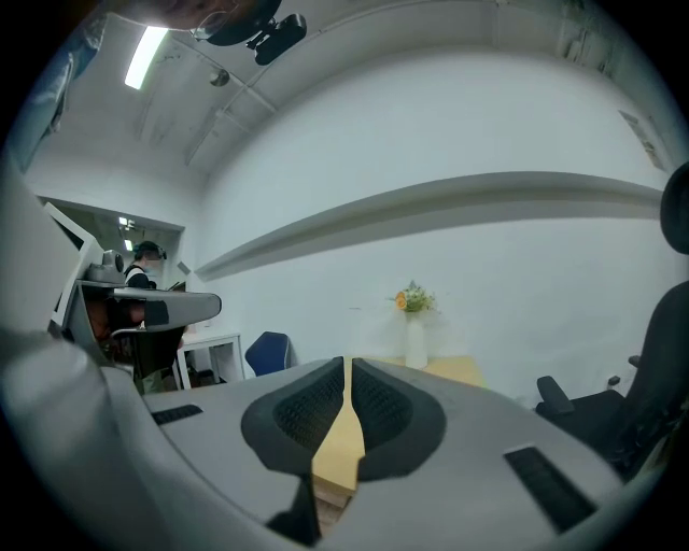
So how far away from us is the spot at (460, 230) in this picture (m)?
0.68 m.
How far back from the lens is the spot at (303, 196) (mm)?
910 mm.
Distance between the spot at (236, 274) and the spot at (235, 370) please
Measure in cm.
106 cm.
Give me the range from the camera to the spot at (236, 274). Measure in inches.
59 in.
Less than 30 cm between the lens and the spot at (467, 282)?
No.
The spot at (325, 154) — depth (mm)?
877 mm.
